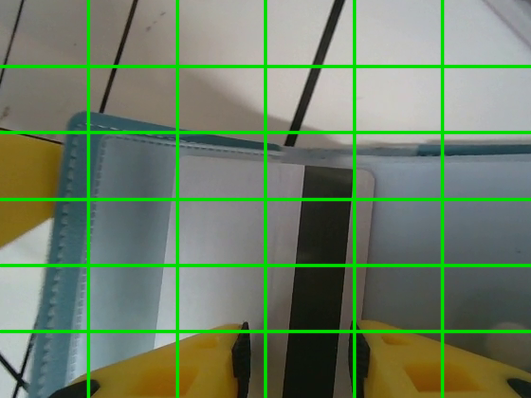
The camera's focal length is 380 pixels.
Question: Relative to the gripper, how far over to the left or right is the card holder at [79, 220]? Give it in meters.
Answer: left: 0.060 m

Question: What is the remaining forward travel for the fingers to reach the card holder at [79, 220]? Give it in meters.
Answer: 0.020 m

